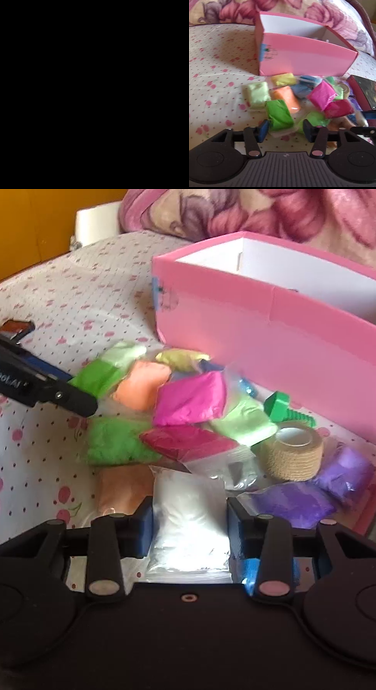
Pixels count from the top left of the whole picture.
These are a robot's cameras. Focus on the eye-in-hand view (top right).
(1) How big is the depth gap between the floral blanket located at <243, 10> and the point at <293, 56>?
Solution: Around 15.8 cm.
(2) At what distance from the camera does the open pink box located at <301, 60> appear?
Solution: Around 23.3 cm.
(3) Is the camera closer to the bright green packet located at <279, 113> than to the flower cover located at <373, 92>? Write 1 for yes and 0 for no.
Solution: 1
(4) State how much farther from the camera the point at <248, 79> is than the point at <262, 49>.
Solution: Around 4.2 cm.
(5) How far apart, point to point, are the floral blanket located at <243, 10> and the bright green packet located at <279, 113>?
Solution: Around 51.5 cm.
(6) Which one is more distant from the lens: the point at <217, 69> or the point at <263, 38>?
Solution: The point at <217, 69>.
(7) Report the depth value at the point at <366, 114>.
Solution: Around 16.4 cm.
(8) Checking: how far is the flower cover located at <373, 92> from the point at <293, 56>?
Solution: Around 29.8 cm.
